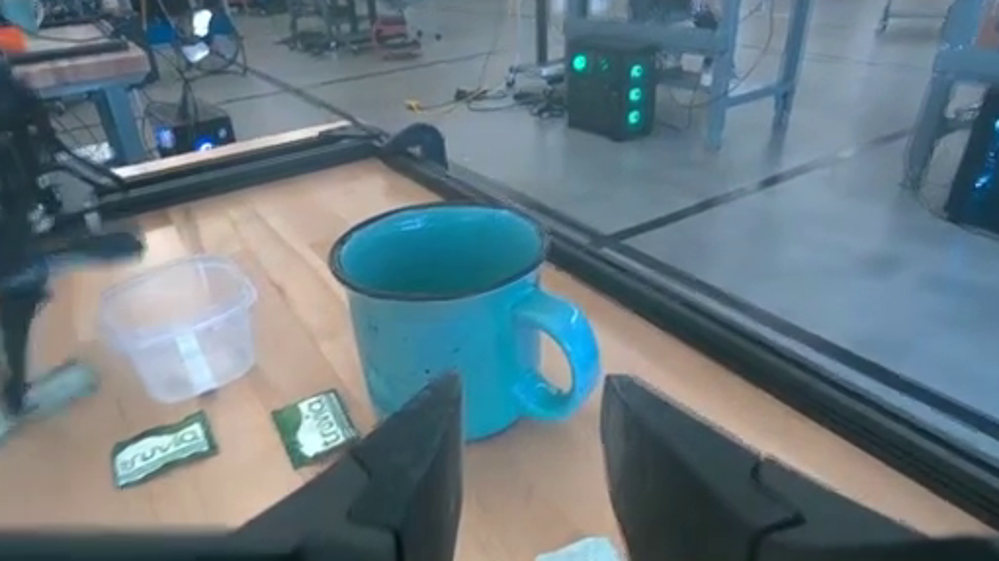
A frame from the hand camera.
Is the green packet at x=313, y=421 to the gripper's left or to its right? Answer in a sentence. Relative to my fingers, the green packet at x=313, y=421 is on my left.
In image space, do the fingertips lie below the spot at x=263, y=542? No.
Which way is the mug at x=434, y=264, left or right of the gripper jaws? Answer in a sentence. Compared with the jaws, the mug at x=434, y=264 is off to the left.
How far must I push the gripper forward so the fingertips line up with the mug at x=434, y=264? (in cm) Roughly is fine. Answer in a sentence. Counting only the direction the gripper points, the mug at x=434, y=264 is ahead of the jaw tips by 27cm.
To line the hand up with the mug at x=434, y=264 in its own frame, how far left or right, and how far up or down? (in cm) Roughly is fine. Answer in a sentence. The sideways and vertical offset from the gripper's axis to the mug at x=434, y=264 is 3cm left and 5cm down.
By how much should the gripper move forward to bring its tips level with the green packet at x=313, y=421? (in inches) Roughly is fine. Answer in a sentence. To be level with the green packet at x=313, y=421, the gripper must still advance 8in.
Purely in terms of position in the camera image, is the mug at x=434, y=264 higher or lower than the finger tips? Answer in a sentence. The mug at x=434, y=264 is higher in the camera image.
